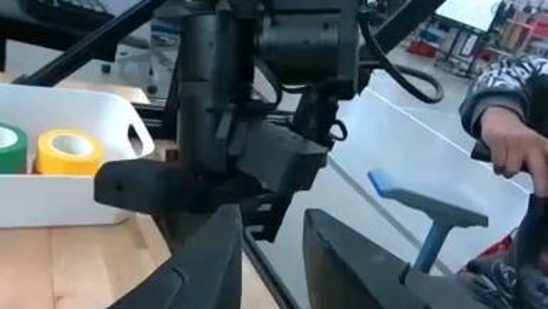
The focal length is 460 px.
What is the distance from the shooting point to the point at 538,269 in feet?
2.003

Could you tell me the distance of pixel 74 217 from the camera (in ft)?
1.337

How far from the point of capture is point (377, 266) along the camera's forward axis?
0.077m

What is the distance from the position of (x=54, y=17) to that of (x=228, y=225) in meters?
0.850

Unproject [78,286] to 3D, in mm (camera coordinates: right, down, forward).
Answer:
(-158, 107, 359)

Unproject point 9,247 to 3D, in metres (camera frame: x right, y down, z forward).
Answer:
(-0.224, 0.078, 0.369)

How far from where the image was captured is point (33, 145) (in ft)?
1.540

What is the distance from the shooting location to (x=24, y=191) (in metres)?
0.368

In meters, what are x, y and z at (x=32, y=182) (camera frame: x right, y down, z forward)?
(-0.202, 0.024, 0.366)

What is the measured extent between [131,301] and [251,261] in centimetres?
40.5

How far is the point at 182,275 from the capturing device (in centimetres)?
7.1

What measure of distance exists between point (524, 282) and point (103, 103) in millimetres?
570

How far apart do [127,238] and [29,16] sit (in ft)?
1.873

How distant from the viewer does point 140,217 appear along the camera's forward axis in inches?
18.37

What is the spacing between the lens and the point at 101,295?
359mm

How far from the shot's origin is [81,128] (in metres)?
0.491
